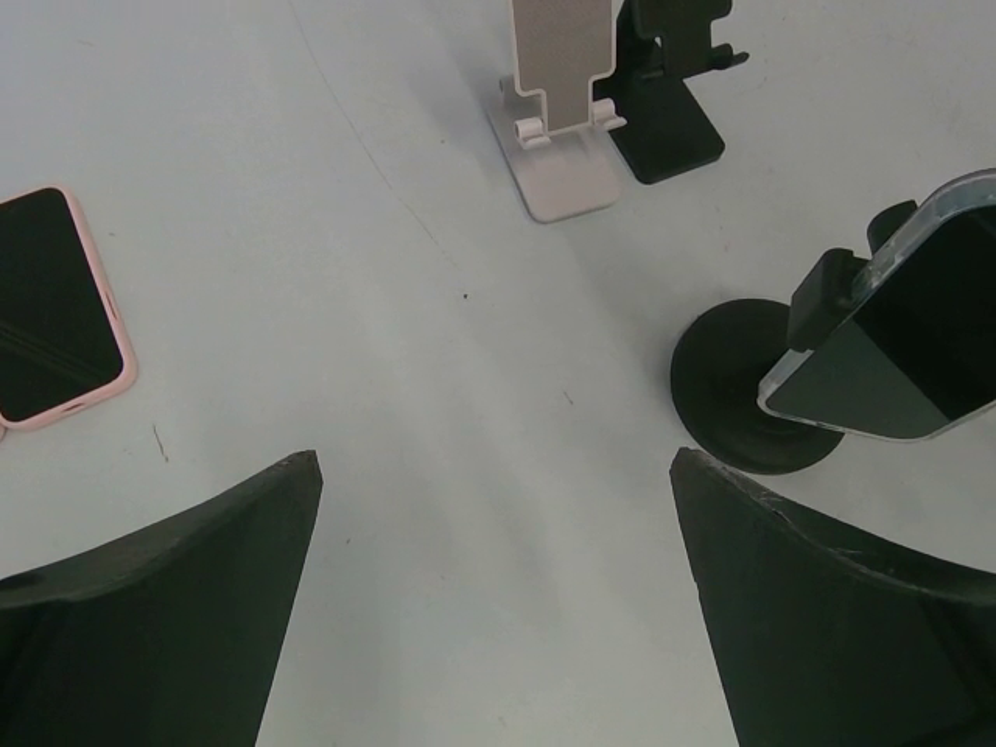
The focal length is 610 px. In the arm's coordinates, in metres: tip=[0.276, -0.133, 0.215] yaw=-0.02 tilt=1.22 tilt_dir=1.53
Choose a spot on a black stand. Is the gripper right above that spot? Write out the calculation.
Black stand: pixel (669, 139)
Spot straight below the gripper: (481, 531)
Error right in the picture ≈ 0.132 m
Error up in the picture ≈ 0.272 m
Picture right, in the arm's axes = (cos(yaw), sin(yaw)) = (cos(-0.02), sin(-0.02)) = (1.000, -0.020)
Picture up, in the arm's axes = (-sin(yaw), cos(yaw)) = (0.020, 1.000)
Move = error right × picture right + error up × picture up = 0.132 × (1.000, -0.020) + 0.272 × (0.020, 1.000) = (0.137, 0.269) m
Goal = tip + move = (0.276, -0.133) + (0.137, 0.269) = (0.413, 0.136) m
Distance to move = √(0.137² + 0.269²) = 0.302 m
Lined up (within 0.02 m)? 0.302 ≥ 0.02, so no
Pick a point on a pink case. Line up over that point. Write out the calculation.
Pink case: pixel (129, 369)
Spot straight below the gripper: (481, 531)
Error right in the picture ≈ -0.205 m
Error up in the picture ≈ 0.089 m
Picture right, in the arm's axes = (cos(yaw), sin(yaw)) = (cos(-0.02), sin(-0.02)) = (1.000, -0.020)
Picture up, in the arm's axes = (-sin(yaw), cos(yaw)) = (0.020, 1.000)
Move = error right × picture right + error up × picture up = -0.205 × (1.000, -0.020) + 0.089 × (0.020, 1.000) = (-0.203, 0.093) m
Goal = tip + move = (0.276, -0.133) + (-0.203, 0.093) = (0.073, -0.040) m
Distance to move = √((-0.203)² + 0.093²) = 0.223 m
Lined up before moving (within 0.02 m)? 0.223 ≥ 0.02, so no
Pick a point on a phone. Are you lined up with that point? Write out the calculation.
Phone: pixel (67, 358)
Spot straight below the gripper: (481, 531)
Error right in the picture ≈ -0.239 m
Error up in the picture ≈ 0.094 m
Picture right, in the arm's axes = (cos(yaw), sin(yaw)) = (cos(-0.02), sin(-0.02)) = (1.000, -0.020)
Picture up, in the arm's axes = (-sin(yaw), cos(yaw)) = (0.020, 1.000)
Move = error right × picture right + error up × picture up = -0.239 × (1.000, -0.020) + 0.094 × (0.020, 1.000) = (-0.237, 0.099) m
Goal = tip + move = (0.276, -0.133) + (-0.237, 0.099) = (0.039, -0.034) m
Distance to move = √((-0.237)² + 0.099²) = 0.257 m
Lined up (within 0.02 m)? 0.257 ≥ 0.02, so no
